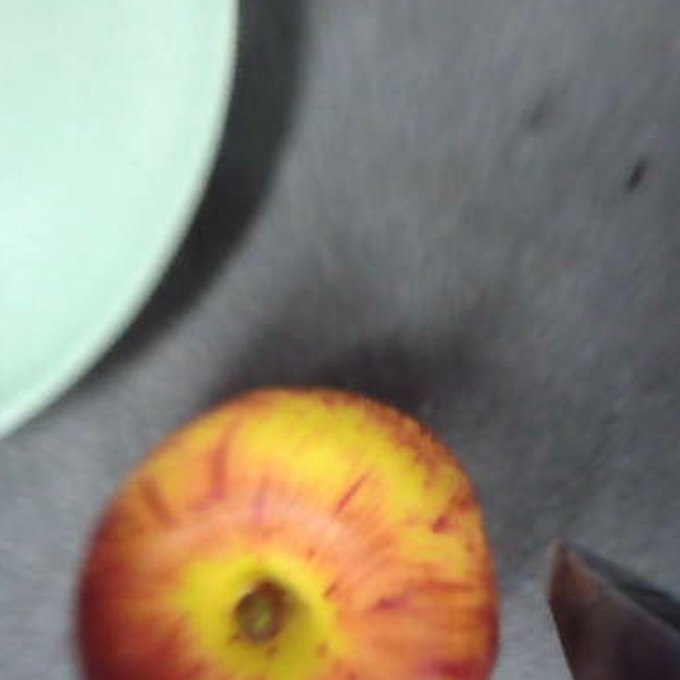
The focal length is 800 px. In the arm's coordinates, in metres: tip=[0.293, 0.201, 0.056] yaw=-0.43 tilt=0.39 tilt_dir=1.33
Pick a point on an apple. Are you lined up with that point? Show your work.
Apple: pixel (289, 600)
Going straight down, the gripper lands at: (274, 563)
Offset right in the image ~ 0.002 m
Offset up in the image ~ -0.002 m
Image right, in the arm's axes = (cos(yaw), sin(yaw)) = (cos(-0.43), sin(-0.43)) = (0.909, -0.417)
Image up, in the arm's axes = (-sin(yaw), cos(yaw)) = (0.417, 0.909)
Move = offset right * image right + offset up * image up = 0.002 * (0.909, -0.417) + (-0.002) * (0.417, 0.909) = (0.001, -0.003) m
Goal = tip + move = (0.293, 0.201) + (0.001, -0.003) = (0.294, 0.198) m
Length of the move = sqrt(0.001**2 + (-0.003)**2) = 0.003 m
Lined up (within 0.02 m)? 0.003 < 0.02, so yes
